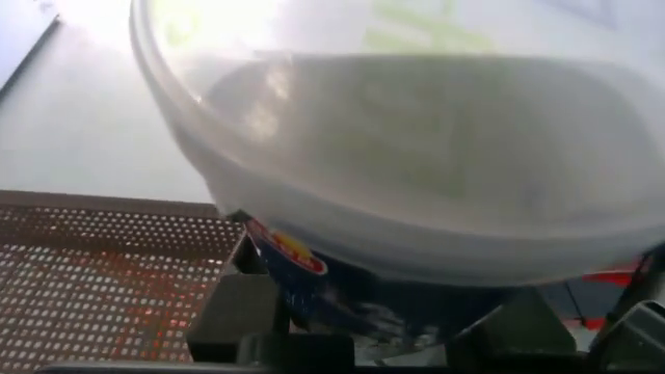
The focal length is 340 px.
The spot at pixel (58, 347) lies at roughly 14.7 inches from the camera.
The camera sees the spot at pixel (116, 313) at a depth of 15.8 inches.
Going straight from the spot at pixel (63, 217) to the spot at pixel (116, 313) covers 5.1 inches.
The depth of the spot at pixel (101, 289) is 16.2 inches.
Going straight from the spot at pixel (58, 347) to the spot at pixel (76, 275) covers 3.2 inches.
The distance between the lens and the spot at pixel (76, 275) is 16.4 inches.
